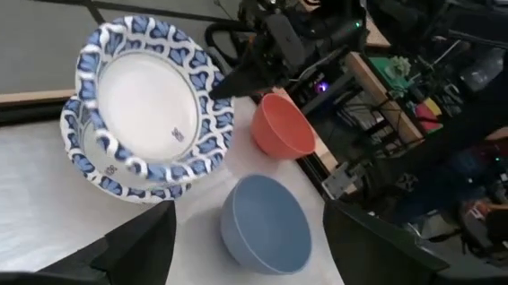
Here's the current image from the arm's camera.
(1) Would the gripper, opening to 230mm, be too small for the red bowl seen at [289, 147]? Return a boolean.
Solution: false
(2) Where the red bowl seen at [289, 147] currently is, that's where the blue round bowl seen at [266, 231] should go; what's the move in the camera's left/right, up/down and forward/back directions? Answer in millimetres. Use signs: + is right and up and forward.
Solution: [+60, +146, +94]
